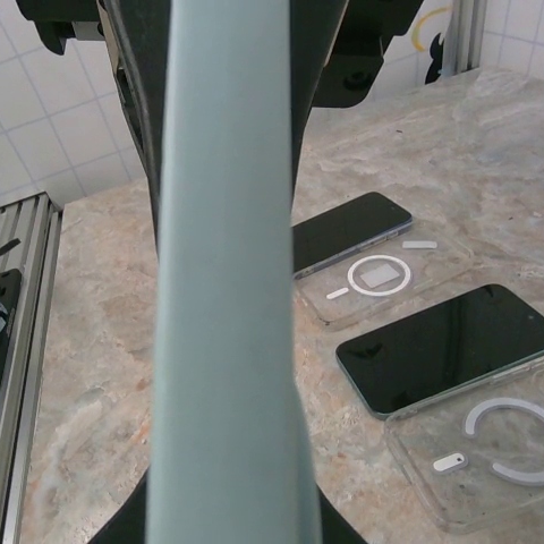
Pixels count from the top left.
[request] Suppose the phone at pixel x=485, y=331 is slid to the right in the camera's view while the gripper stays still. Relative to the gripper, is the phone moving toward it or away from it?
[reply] away from it
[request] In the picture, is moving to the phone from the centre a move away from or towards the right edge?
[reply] towards
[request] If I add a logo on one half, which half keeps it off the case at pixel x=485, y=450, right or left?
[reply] left
